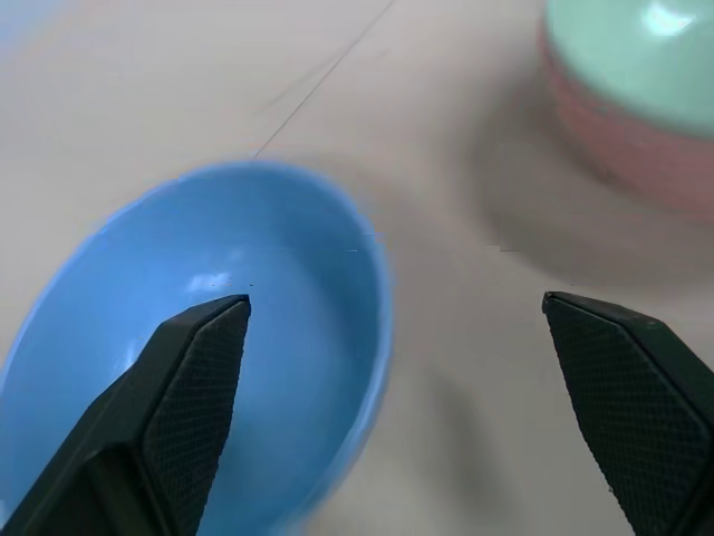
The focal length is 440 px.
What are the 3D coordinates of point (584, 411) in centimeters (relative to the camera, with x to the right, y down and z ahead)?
(4.4, 2.8, 8.5)

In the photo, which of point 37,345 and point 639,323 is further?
point 37,345

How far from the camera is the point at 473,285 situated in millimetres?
169

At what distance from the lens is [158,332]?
0.248 feet

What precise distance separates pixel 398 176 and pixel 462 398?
0.353 ft

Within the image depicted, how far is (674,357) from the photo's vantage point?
0.07 metres

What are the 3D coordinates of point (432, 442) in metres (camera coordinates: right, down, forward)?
(0.024, 0.056, 0.142)

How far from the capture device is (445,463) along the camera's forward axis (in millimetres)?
139

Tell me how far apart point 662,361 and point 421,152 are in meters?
0.16

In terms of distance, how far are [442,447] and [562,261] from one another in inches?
3.23

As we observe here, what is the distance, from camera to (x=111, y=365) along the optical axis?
0.601 feet

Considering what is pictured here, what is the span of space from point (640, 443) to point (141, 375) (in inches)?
3.08

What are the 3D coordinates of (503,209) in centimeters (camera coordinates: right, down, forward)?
(6.1, -2.5, 18.4)

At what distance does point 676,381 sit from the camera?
63 mm

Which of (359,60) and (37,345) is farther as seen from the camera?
(359,60)

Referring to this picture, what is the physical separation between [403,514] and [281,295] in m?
0.09

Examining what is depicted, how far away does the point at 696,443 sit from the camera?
5.8 centimetres

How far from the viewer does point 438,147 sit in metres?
0.21

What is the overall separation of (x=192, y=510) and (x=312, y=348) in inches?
3.95

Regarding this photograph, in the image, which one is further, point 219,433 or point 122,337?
point 122,337

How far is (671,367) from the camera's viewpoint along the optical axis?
6.6cm

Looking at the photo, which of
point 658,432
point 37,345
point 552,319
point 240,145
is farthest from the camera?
point 240,145

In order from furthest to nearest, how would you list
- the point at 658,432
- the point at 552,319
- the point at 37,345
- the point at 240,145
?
the point at 240,145, the point at 37,345, the point at 552,319, the point at 658,432
